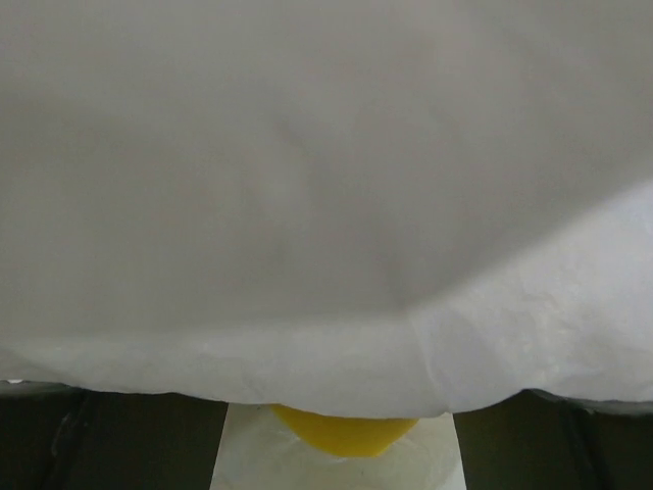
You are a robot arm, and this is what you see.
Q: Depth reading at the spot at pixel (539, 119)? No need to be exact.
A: 8 inches
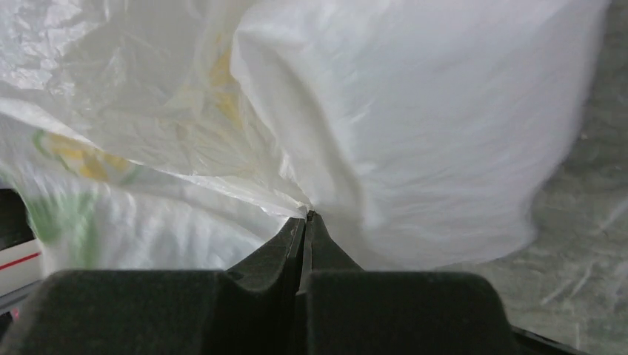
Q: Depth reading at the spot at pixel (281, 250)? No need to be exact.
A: 4 inches
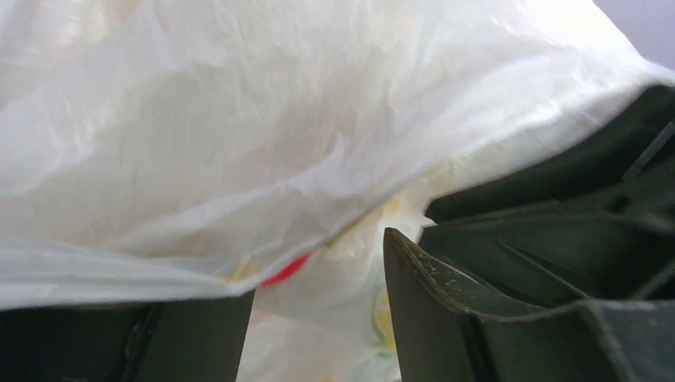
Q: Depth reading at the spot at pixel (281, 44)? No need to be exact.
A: 9 inches
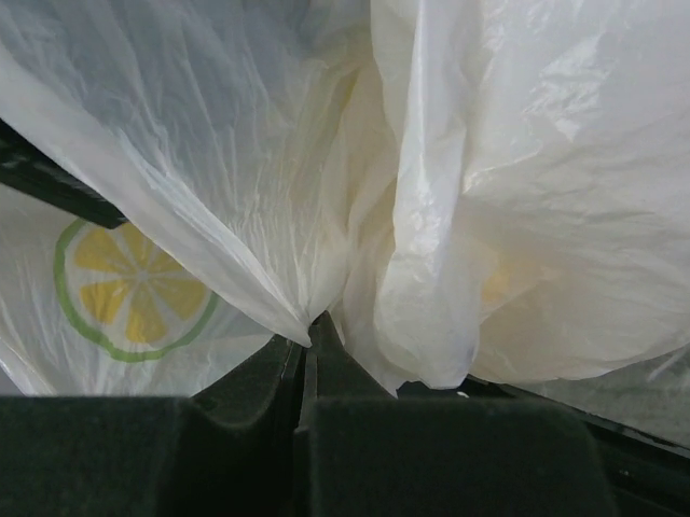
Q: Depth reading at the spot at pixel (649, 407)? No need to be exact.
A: 7 inches
